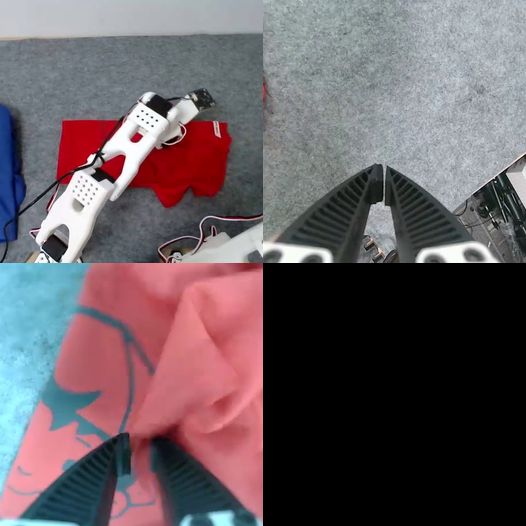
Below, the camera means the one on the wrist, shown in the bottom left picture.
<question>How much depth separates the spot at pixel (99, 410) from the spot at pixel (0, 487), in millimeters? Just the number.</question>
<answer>23</answer>
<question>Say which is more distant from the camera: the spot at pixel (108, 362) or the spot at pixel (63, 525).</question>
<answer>spot at pixel (108, 362)</answer>
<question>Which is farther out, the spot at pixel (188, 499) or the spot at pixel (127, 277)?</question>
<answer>spot at pixel (127, 277)</answer>
